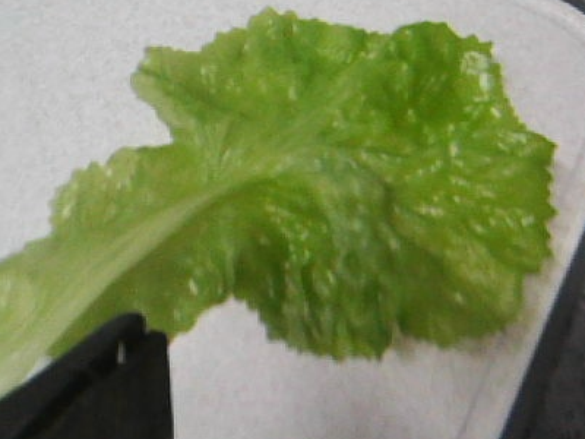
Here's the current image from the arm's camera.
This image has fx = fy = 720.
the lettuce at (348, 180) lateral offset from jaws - 1.6 centimeters left.
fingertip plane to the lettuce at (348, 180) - 8.5 centimeters.
